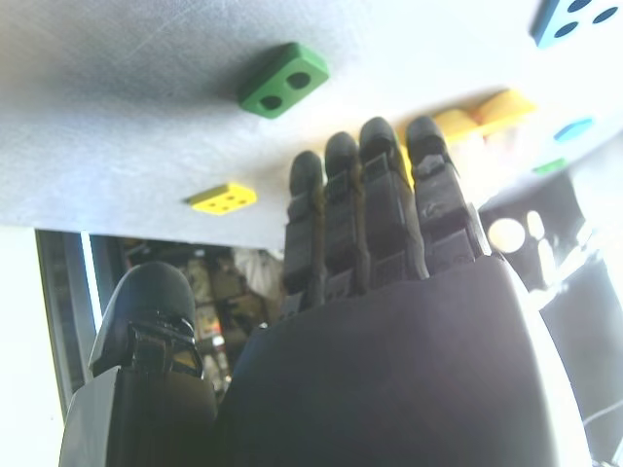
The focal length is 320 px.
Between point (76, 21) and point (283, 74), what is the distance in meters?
0.077

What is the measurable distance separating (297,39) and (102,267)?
43.2 centimetres

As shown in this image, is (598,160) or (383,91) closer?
(383,91)

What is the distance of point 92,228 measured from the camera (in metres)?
0.262

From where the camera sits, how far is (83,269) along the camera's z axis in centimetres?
40.8

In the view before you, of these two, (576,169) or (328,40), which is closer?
(328,40)

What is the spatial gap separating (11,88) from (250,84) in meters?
0.094

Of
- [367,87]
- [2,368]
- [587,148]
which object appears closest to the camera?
[367,87]

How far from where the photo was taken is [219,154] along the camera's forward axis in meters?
0.213

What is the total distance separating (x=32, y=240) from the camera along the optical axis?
378mm

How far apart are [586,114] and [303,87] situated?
0.347 metres

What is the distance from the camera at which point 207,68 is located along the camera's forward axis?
0.141 meters

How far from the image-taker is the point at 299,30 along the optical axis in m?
0.135

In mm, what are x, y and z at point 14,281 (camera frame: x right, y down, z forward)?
(-364, 38, 357)

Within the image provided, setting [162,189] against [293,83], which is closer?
[293,83]

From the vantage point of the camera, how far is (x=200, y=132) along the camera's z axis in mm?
185

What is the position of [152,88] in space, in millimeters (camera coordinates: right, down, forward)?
(-81, -72, 142)

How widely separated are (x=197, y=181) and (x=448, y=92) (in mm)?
192

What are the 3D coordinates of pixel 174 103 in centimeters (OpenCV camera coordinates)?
(-7.7, -7.1, 15.6)

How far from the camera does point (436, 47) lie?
0.564 ft

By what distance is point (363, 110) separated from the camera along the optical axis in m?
0.212

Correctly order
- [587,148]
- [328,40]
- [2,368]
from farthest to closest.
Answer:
[587,148] > [2,368] > [328,40]

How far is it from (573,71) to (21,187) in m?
0.387
